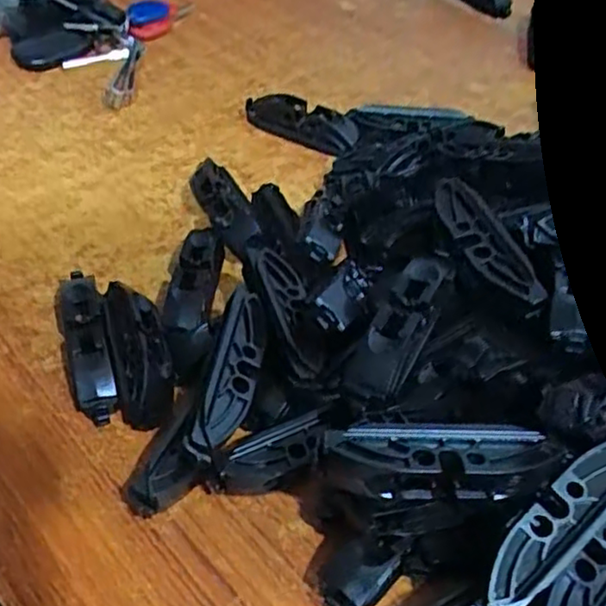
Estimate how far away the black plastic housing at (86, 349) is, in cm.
29.2
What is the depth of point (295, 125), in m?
0.390
